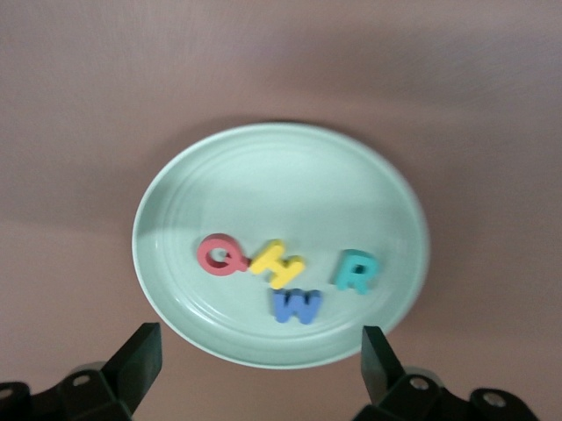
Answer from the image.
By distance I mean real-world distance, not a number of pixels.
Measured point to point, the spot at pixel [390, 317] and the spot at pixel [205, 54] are 0.221 metres apart.
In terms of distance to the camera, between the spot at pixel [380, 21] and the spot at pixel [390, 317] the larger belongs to the spot at pixel [390, 317].
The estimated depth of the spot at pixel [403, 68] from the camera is 0.203 metres.
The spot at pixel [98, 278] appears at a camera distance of 0.278 metres.
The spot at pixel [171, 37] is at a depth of 0.198 metres.
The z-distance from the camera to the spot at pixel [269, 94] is 0.211 metres.
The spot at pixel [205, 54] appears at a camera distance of 0.202 metres.
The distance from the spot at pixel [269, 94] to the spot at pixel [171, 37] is 0.065 metres.
